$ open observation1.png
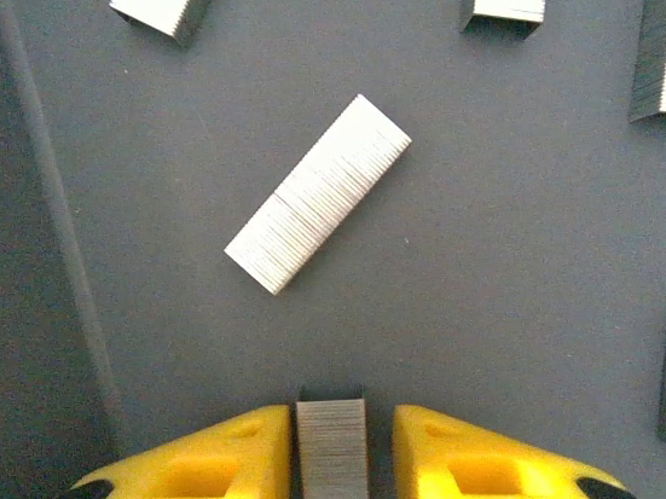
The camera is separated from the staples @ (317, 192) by 3.2 inches.
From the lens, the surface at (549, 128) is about 3.5 inches away.
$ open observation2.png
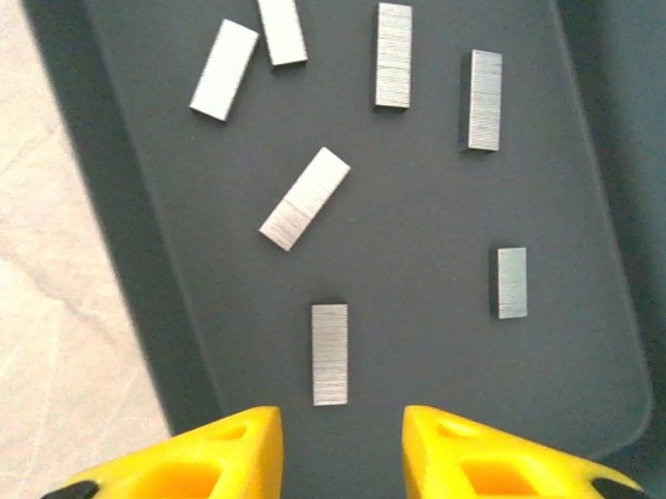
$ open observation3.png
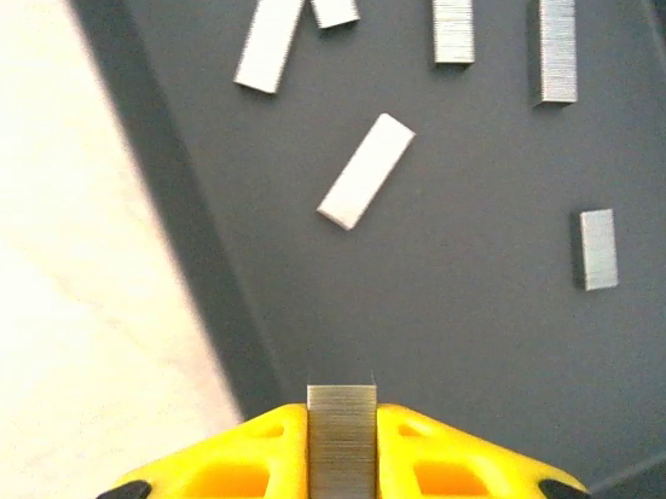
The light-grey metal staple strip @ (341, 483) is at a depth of 3.3 inches.
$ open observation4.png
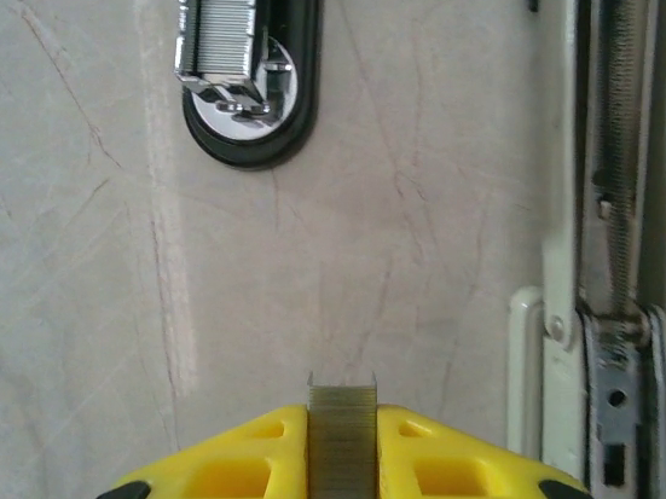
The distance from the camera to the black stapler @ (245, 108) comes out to 4.9 inches.
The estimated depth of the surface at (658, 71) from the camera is 4.9 inches.
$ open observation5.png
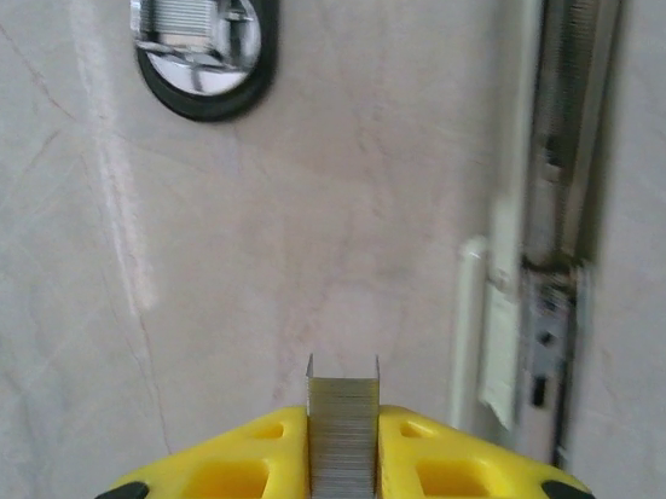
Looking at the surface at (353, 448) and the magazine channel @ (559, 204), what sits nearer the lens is the surface at (353, 448).
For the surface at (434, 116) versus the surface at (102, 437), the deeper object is the surface at (102, 437).
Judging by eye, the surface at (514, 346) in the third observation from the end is 6.4 inches from the camera.
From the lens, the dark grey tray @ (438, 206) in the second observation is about 6.9 inches away.
